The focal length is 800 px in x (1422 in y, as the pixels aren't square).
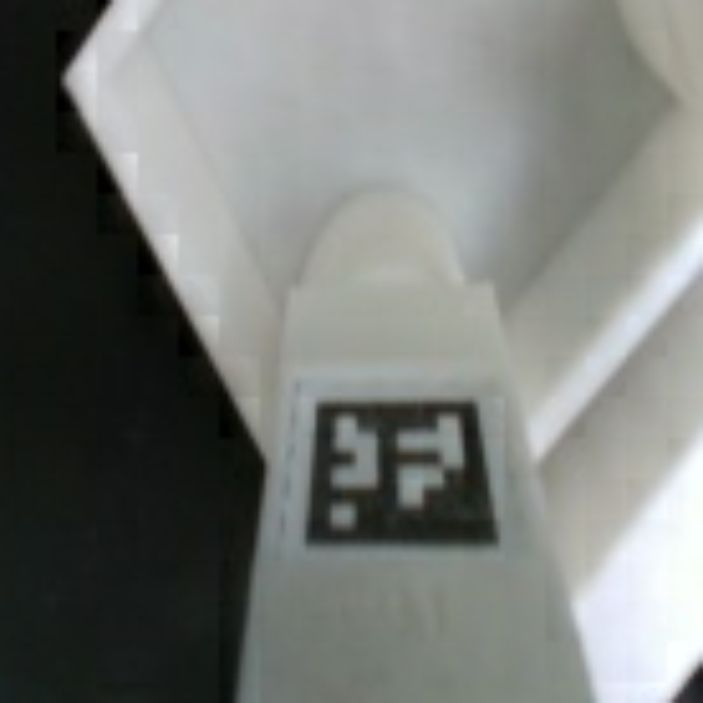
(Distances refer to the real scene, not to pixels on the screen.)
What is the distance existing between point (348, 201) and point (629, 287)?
4.9 cm

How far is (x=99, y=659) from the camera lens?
0.17 metres

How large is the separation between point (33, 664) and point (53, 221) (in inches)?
2.20

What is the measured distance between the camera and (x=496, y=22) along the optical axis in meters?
0.14

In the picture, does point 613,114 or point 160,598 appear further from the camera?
point 160,598

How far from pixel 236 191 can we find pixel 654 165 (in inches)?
2.90

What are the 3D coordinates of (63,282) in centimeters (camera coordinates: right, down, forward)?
(-5.4, -0.7, 15.2)

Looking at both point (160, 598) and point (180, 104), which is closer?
point (180, 104)

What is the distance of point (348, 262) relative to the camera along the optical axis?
140 mm

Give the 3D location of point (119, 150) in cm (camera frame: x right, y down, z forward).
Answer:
(-3.5, -1.7, 12.3)

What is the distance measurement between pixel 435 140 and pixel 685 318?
4.6 cm

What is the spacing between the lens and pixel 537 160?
0.14m

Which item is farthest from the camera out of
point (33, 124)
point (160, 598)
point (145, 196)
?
point (160, 598)

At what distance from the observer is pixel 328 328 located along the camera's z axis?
0.333 ft

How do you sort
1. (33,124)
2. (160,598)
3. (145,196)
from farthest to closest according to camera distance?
(160,598), (33,124), (145,196)

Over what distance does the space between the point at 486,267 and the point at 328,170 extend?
0.102ft

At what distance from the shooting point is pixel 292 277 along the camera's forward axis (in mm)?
149

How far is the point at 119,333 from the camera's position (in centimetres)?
15.4

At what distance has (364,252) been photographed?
0.459ft

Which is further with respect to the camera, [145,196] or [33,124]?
[33,124]

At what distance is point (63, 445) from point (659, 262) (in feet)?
0.37

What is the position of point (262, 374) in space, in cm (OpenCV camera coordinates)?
(-1.5, 0.2, 13.2)

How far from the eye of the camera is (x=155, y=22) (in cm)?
13.9
